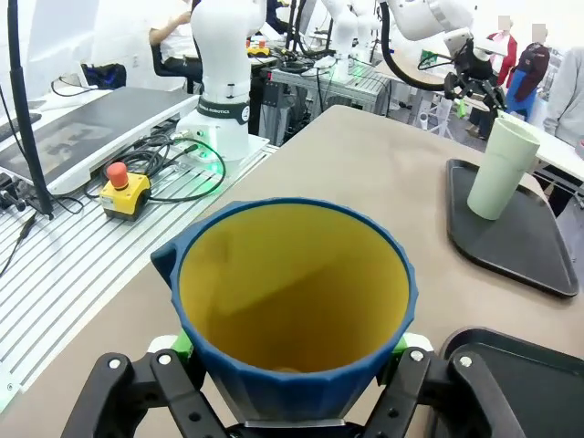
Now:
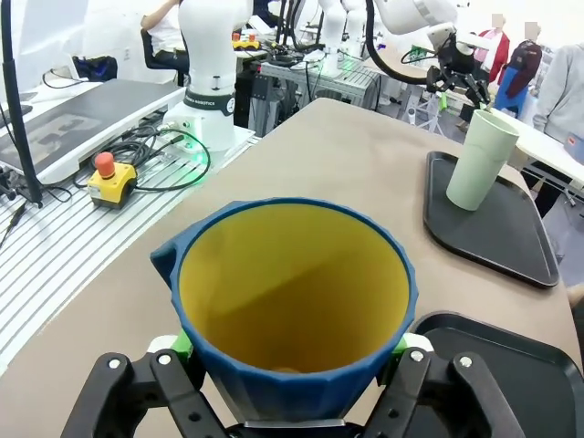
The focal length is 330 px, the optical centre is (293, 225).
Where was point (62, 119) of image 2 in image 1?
[71, 129]
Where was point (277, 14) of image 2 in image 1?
[286, 20]
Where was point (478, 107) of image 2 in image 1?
[496, 114]
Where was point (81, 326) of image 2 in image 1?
[100, 348]
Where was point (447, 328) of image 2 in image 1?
[477, 343]
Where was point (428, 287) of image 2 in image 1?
[454, 301]
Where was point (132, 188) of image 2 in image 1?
[146, 199]
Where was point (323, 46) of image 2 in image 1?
[334, 52]
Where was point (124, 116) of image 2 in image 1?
[136, 124]
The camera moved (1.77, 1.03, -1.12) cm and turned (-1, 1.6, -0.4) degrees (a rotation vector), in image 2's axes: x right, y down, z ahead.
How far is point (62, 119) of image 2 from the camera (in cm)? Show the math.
Same point in image 1: (71, 129)
Lens distortion: too large to triangulate
Depth: about 73.4 cm
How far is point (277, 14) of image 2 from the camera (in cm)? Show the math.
Same point in image 1: (286, 20)
Lens distortion: too large to triangulate
Depth: about 324.7 cm
